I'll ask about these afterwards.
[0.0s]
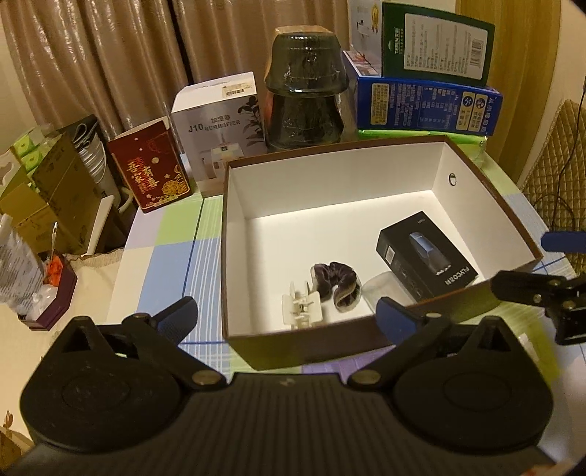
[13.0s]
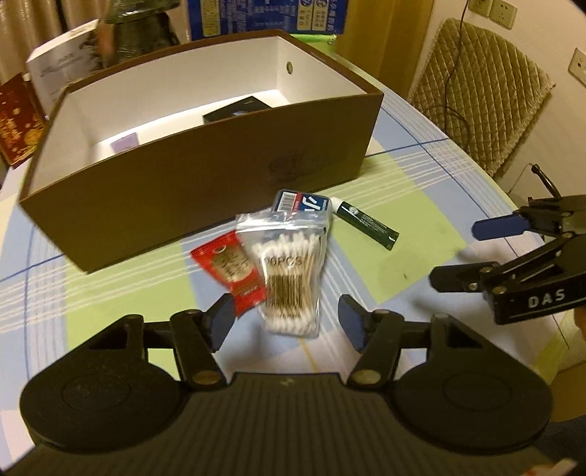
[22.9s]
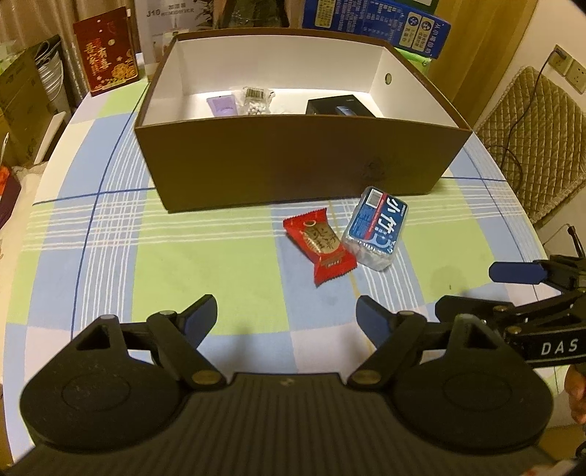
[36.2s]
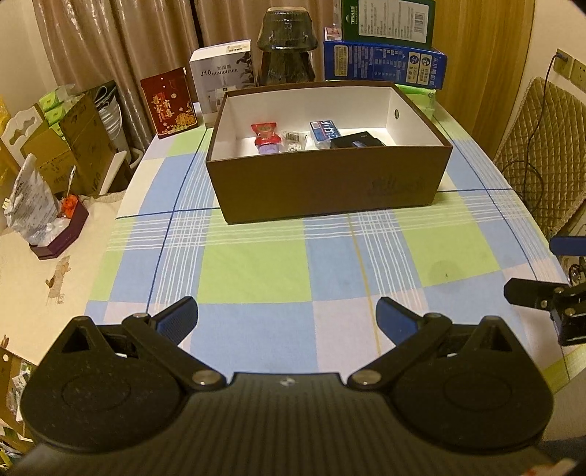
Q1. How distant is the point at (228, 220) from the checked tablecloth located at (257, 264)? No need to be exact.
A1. 0.09 m

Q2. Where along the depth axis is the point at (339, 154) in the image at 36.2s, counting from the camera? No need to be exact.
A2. 0.32 m

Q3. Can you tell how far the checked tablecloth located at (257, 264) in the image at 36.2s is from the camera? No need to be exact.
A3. 0.36 m

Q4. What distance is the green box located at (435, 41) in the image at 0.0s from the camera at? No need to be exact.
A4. 0.29 m

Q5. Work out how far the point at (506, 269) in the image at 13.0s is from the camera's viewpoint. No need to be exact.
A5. 0.11 m

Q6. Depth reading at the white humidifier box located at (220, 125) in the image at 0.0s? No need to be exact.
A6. 0.39 m

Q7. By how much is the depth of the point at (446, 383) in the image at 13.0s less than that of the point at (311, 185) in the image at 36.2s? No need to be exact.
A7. 0.31 m

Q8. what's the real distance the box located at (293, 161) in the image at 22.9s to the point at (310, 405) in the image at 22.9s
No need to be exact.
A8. 0.22 m

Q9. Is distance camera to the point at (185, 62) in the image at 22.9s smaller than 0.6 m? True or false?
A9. true

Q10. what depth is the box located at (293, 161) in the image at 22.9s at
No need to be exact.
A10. 0.25 m

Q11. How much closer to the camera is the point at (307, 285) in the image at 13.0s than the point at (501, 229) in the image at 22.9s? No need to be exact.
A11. 0.12 m

